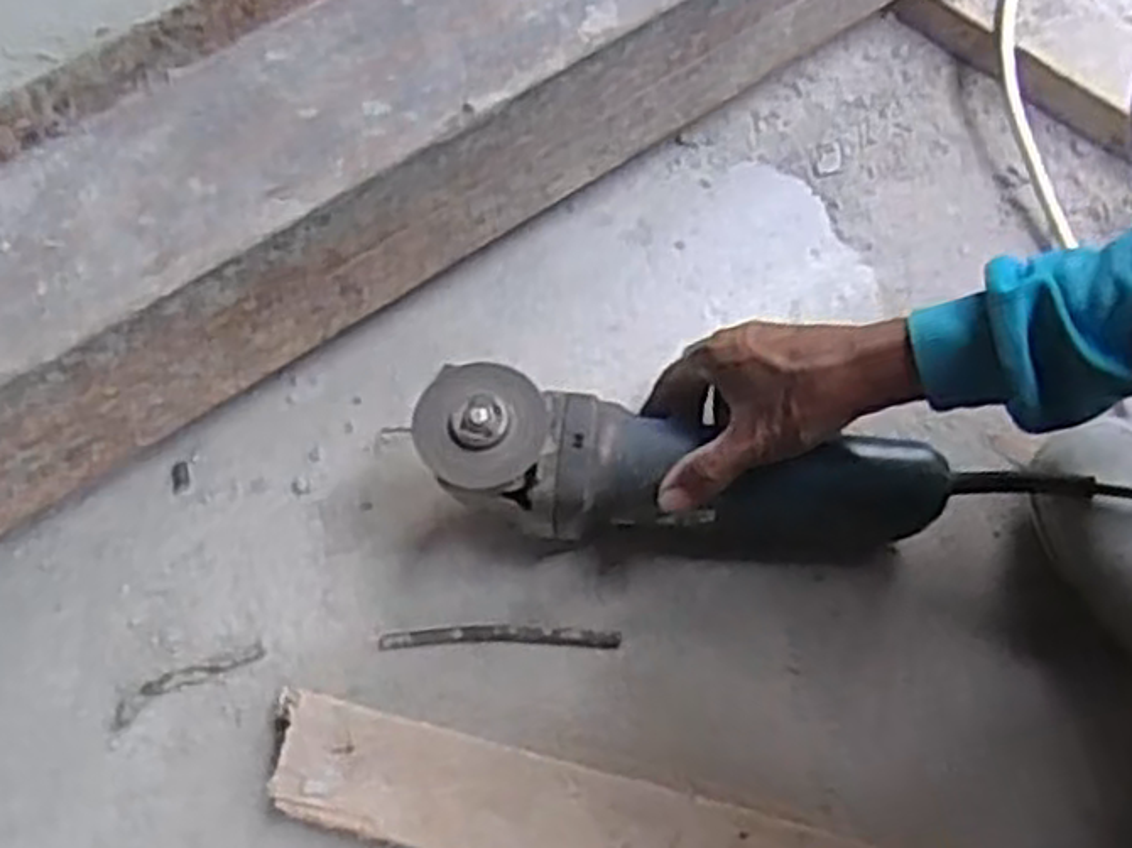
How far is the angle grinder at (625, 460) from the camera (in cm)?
62.7
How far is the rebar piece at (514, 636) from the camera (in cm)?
64.1
